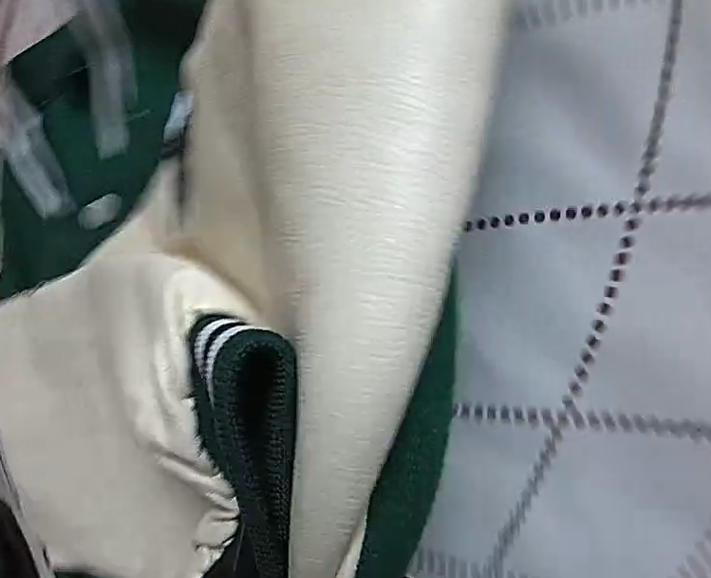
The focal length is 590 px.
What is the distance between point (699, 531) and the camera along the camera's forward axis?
83 mm

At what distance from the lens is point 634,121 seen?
8.5cm

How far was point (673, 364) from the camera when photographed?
0.280 feet

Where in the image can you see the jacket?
[354,135]

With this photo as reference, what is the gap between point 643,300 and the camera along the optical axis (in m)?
0.09

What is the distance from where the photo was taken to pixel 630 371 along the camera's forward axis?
0.09m
